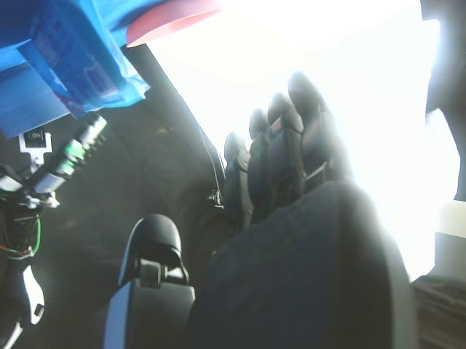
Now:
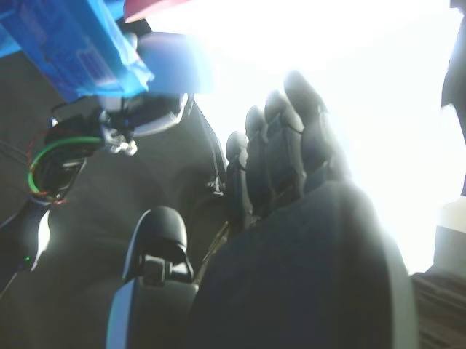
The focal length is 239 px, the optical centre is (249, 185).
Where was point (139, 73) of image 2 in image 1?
[137, 84]
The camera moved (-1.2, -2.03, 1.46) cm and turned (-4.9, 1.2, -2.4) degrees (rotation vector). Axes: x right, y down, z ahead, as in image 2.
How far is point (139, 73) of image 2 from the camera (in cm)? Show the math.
In image 1: (137, 84)
Lens distortion: small
Without the rotation = (137, 84) rotated by (4.9, -1.2, 2.4) degrees = (131, 53)
Disparity in y = 53 - 73 = -20 px
Pixels from centre = 53 - 185 = -132 px
Depth = (focal length · move down - pixels from centre · move ahead) / disparity = (239 · (-2.03) - (-132) · 1.46) / (-20) = (-485.17 - (-192.72)) / (-20) = -292.45 / (-20) = 14.6 cm
